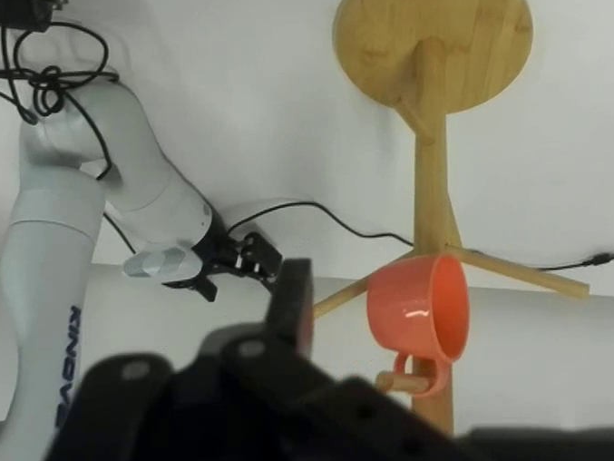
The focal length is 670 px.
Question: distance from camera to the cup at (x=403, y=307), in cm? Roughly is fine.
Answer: 34 cm

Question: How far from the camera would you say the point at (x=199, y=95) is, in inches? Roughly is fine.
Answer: 26 in

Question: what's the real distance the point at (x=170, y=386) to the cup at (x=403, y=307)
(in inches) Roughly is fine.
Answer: 10 in

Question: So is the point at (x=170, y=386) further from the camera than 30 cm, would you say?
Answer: no

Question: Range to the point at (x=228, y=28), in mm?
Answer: 575 mm

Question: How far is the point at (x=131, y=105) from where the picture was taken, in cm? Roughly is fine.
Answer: 65 cm

